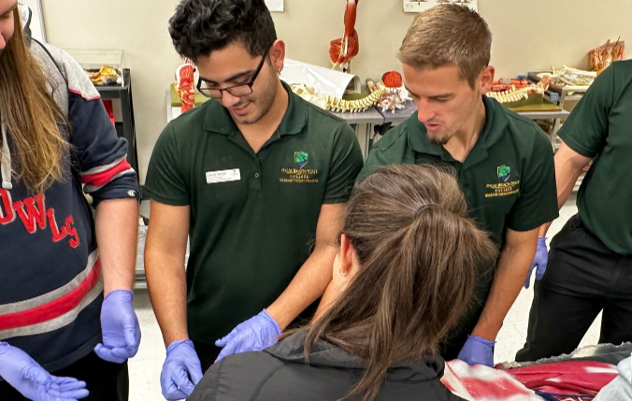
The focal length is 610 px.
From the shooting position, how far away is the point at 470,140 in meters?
1.52

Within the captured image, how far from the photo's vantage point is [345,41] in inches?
140

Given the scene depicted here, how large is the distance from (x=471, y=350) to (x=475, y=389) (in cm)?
18

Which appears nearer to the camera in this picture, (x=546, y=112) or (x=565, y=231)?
(x=565, y=231)

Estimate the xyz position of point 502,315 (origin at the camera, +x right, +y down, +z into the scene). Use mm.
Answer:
(509, 314, 1643)

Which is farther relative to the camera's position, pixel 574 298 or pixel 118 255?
pixel 574 298

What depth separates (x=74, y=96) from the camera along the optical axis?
1.41 metres

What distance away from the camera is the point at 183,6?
1341mm

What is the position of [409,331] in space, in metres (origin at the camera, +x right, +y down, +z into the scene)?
(0.13, 0.18, 0.85)

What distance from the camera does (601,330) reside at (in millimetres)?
2089

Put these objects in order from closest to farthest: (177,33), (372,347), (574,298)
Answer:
(372,347), (177,33), (574,298)

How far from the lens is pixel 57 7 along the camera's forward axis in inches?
132

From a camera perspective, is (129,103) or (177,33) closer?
(177,33)

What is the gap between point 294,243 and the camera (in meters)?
1.58

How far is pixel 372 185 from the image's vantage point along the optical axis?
947 mm

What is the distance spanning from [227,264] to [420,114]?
0.62 metres

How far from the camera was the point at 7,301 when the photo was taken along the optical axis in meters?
1.37

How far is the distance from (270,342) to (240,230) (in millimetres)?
288

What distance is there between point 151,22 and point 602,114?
2517mm

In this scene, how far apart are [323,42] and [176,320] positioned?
2513mm

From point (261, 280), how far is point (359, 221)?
2.44 feet

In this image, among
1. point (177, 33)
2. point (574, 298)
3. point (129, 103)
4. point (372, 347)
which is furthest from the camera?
point (129, 103)

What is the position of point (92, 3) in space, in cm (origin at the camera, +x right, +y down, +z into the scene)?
(-121, -107, 337)
